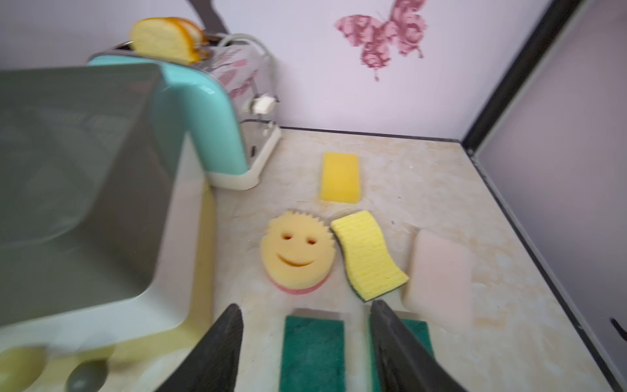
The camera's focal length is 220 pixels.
Q: To get the tool pointing straight at the green sponge located at column 312, row 364, which way do I go and by how much?
A: Right by 4mm, then down by 165mm.
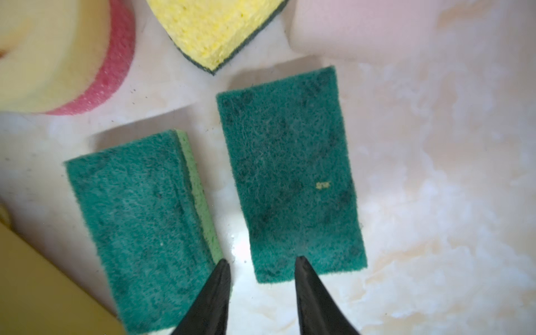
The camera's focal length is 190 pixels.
Q: To get the tool pointing straight at the green sponge located at column 281, row 117, which way do I go and by how much?
A: Right by 10mm, then up by 63mm.
